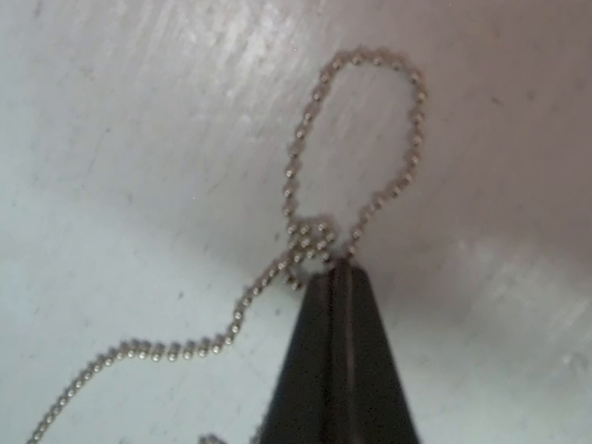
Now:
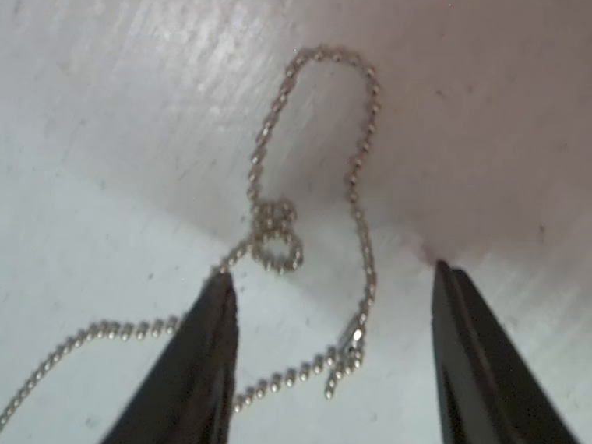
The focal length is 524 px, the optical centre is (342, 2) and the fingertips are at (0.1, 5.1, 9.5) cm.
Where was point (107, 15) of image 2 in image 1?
[130, 16]
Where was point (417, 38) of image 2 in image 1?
[469, 38]
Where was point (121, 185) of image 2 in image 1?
[148, 198]
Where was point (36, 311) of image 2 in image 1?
[66, 327]
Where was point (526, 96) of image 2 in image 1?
out of view
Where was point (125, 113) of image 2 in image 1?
[152, 121]
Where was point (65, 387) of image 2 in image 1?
[98, 406]
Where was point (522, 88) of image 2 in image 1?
out of view
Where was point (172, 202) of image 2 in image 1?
[202, 216]
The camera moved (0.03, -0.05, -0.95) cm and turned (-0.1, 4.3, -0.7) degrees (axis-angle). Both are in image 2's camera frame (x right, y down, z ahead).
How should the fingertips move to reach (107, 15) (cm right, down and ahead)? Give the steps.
Match in image 1: (130, 16)
Lens distortion: small
With the camera's turn undone = (130, 16) rotated by (0.1, -4.3, 0.7) degrees = (83, 13)
Parallax in x = 83 - 107 = -24 px
Pixels from centre = 83 - 342 = -259 px
Depth = (focal length * move right - pixels from centre * move ahead) / parallax = (524 * 0.03 - (-259) * (-0.95)) / (-24) = (15.72 - 246.05) / (-24) = -230.33 / (-24) = 9.6 cm
Right of the camera = (x - centre x) * depth / focal length = (107 - 342) * 9.6 / 524 = -4.3 cm
Down from the camera = (y - centre y) * depth / focal length = (15 - 2) * 9.6 / 524 = 0.2 cm
From the fingertips = (right, down, depth) - fingertips = (-4.3, 0.2, 9.6) - (0.1, 5.1, 9.5) = (-4.4, -4.9, 0.1) cm
Between the fingers? no
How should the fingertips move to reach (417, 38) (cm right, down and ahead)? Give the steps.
Match in image 1: (469, 38)
Lens distortion: small
With the camera's turn undone = (469, 38) rotated by (0.1, -4.3, 0.7) degrees = (428, 38)
Parallax in x = 428 - 417 = 11 px
Pixels from centre = 428 - 342 = 86 px
Depth = (focal length * move right - pixels from centre * move ahead) / parallax = (524 * 0.03 - 86 * (-0.95)) / 11 = (15.72 - (-81.7)) / 11 = 97.42 / 11 = 8.9 cm
Right of the camera = (x - centre x) * depth / focal length = (417 - 342) * 8.9 / 524 = 1.3 cm
Down from the camera = (y - centre y) * depth / focal length = (38 - 2) * 8.9 / 524 = 0.6 cm
From the fingertips = (right, down, depth) - fingertips = (1.3, 0.6, 8.9) - (0.1, 5.1, 9.5) = (1.2, -4.5, -0.6) cm
Between the fingers? no
